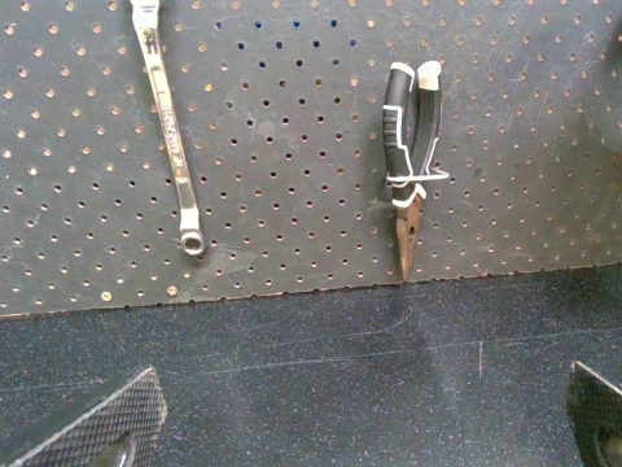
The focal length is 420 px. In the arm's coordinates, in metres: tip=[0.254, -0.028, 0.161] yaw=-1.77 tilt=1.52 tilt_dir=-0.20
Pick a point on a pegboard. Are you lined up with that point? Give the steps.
Pegboard: at (605, 157)
Spot straight below the gripper: below the picture
Error right in the picture ≈ 0.194 m
Error up in the picture ≈ 0.287 m
Picture right, in the arm's axes = (cos(yaw), sin(yaw)) = (cos(-1.77), sin(-1.77)) = (-0.198, -0.980)
Picture up, in the arm's axes = (-sin(yaw), cos(yaw)) = (0.980, -0.198)
Move = error right × picture right + error up × picture up = 0.194 × (-0.198, -0.980) + 0.287 × (0.980, -0.198) = (0.243, -0.247) m
Goal = tip + move = (0.254, -0.028) + (0.243, -0.247) = (0.497, -0.275) m
Distance to move = √(0.243² + (-0.247)²) = 0.346 m
Lined up (within 0.02 m)? 0.346 ≥ 0.02, so no
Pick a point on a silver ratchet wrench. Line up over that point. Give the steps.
Silver ratchet wrench: at (148, 39)
Spot straight below the gripper: below the picture
Error right in the picture ≈ -0.145 m
Error up in the picture ≈ 0.212 m
Picture right, in the arm's axes = (cos(yaw), sin(yaw)) = (cos(-1.77), sin(-1.77)) = (-0.198, -0.980)
Picture up, in the arm's axes = (-sin(yaw), cos(yaw)) = (0.980, -0.198)
Move = error right × picture right + error up × picture up = -0.145 × (-0.198, -0.980) + 0.212 × (0.980, -0.198) = (0.236, 0.100) m
Goal = tip + move = (0.254, -0.028) + (0.236, 0.100) = (0.490, 0.072) m
Distance to move = √(0.236² + 0.100²) = 0.256 m
Lined up before moving (within 0.02 m)? 0.256 ≥ 0.02, so no
